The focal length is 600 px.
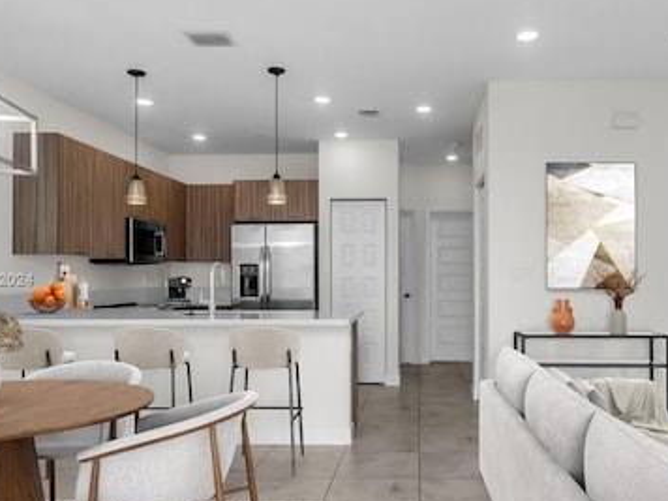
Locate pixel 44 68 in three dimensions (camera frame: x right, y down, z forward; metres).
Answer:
(-2.14, -1.35, 4.81)

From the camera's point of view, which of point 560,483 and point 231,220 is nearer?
point 560,483

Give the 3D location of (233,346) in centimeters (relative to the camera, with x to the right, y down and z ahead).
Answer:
(-64, 63, 396)

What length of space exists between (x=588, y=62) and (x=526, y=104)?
0.62 m

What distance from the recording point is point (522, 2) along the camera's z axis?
3429mm

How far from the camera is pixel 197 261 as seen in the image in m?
7.70

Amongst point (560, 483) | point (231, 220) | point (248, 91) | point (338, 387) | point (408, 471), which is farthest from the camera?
point (231, 220)

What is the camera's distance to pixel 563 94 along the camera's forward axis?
4.86m

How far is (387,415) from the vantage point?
17.3ft

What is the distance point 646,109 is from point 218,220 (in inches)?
193

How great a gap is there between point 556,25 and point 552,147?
1.32 m

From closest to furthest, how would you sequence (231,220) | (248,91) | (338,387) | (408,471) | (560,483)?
(560,483) < (408,471) < (338,387) < (248,91) < (231,220)

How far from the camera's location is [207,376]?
4525 millimetres

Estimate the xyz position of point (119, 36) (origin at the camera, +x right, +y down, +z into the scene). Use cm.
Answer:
(-137, -138, 414)

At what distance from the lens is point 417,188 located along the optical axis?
8.33 meters

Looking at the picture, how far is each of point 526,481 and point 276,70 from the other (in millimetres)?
3618

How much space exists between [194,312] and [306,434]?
171 cm

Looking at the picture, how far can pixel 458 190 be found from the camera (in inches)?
325

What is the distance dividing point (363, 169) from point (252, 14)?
340cm

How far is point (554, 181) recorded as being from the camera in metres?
4.84

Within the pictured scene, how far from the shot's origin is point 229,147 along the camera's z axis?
753 cm

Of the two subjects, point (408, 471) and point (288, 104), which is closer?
point (408, 471)

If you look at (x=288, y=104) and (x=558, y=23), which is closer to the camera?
(x=558, y=23)
